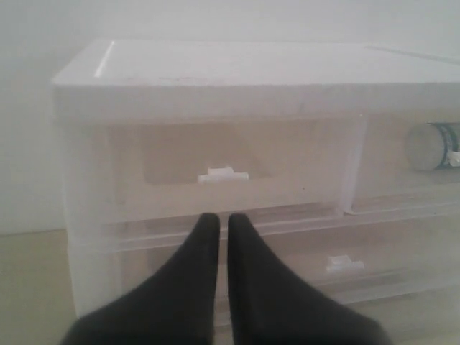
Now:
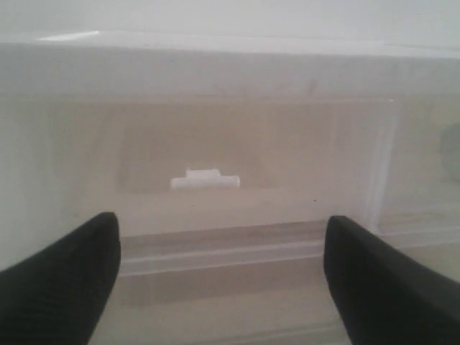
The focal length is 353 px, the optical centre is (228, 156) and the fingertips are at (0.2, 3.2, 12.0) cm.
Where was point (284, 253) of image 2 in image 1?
[280, 228]
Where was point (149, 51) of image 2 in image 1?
[183, 87]
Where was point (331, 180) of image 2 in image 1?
[316, 172]
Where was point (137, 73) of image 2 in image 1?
[175, 103]
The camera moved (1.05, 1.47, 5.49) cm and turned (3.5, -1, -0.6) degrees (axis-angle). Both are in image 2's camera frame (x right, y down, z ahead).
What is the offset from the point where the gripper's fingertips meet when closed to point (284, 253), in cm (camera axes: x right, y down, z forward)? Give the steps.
Match in image 1: (280, 228)
Lens distortion: small
Corrected for the turn = (280, 228) rotated by (-3.5, 1, 0.6) degrees = (286, 252)
Parallax in x = 286 - 284 = 2 px, too small to triangulate
Depth ≈ 18.2 cm
Right of the camera = (x - centre x) * depth / focal length = (284 - 228) * 18.2 / 353 = 2.9 cm
Down from the camera = (y - centre y) * depth / focal length = (253 - 156) * 18.2 / 353 = 5.0 cm
From the fingertips = (right, down, depth) - fingertips = (2.9, 5.0, 18.2) - (0.2, 3.2, 12.0) = (2.7, 1.8, 6.2) cm
If I closed now, would that point be between the fingertips? no
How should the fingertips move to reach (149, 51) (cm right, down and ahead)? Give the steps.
Match in image 1: (183, 87)
Lens distortion: small
Corrected for the turn = (183, 87) rotated by (-3.5, 1, 0.6) degrees = (190, 109)
Parallax in y = 109 - 51 = 58 px
Pixels from centre = 109 - 156 = -47 px
Depth = (focal length * move down - pixels from centre * move ahead) / parallax = (353 * 1.47 - (-47) * 5.49) / 58 = (518.91 - (-258.03)) / 58 = 776.94 / 58 = 13.4 cm
Right of the camera = (x - centre x) * depth / focal length = (149 - 228) * 13.4 / 353 = -3.0 cm
Down from the camera = (y - centre y) * depth / focal length = (51 - 156) * 13.4 / 353 = -4.0 cm
From the fingertips = (right, down, depth) - fingertips = (-3.0, -4.0, 13.4) - (0.2, 3.2, 12.0) = (-3.2, -7.2, 1.4) cm
If I closed now, would that point be between the fingertips? no
